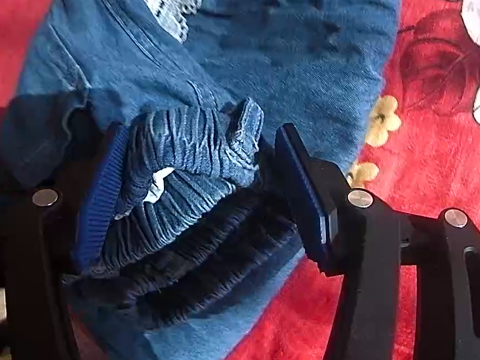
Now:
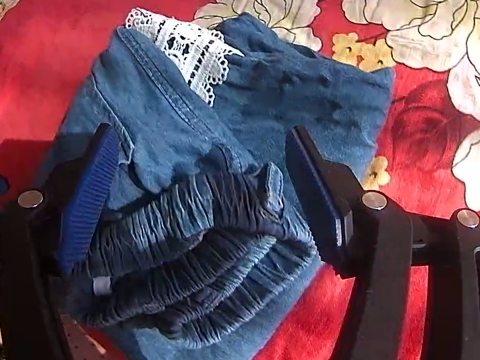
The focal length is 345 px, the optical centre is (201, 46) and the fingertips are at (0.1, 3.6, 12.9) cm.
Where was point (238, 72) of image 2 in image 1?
out of view
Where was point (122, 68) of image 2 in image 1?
[80, 1]
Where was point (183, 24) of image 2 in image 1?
out of view
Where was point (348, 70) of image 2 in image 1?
out of view
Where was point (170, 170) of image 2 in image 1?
[135, 110]
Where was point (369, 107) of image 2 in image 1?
[373, 30]
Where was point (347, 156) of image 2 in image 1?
[347, 91]
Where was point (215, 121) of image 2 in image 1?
[184, 56]
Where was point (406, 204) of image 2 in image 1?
[421, 155]
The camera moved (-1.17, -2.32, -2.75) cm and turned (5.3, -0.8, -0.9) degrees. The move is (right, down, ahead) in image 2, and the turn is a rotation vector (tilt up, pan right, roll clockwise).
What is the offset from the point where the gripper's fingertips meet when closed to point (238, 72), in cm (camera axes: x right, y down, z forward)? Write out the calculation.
Same point in image 1: out of view, so can't triangulate
Depth ≈ 18.9 cm
Right of the camera = (x - centre x) · depth / focal length = (238 - 201) · 18.9 / 345 = 2.0 cm
Down from the camera = (y - centre y) · depth / focal length = (72 - 46) · 18.9 / 345 = 1.4 cm
From the fingertips = (right, down, depth) - fingertips = (2.0, 1.4, 18.9) - (0.1, 3.6, 12.9) = (1.9, -2.2, 6.0) cm
Between the fingers? no
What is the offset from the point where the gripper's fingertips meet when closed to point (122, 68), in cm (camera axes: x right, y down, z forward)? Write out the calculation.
Same point in image 1: (80, 1)
Lens distortion: too large to triangulate
Depth ≈ 19.6 cm
Right of the camera = (x - centre x) · depth / focal length = (122 - 201) · 19.6 / 345 = -4.5 cm
Down from the camera = (y - centre y) · depth / focal length = (68 - 46) · 19.6 / 345 = 1.2 cm
From the fingertips = (right, down, depth) - fingertips = (-4.5, 1.2, 19.6) - (0.1, 3.6, 12.9) = (-4.6, -2.4, 6.7) cm
Between the fingers? no
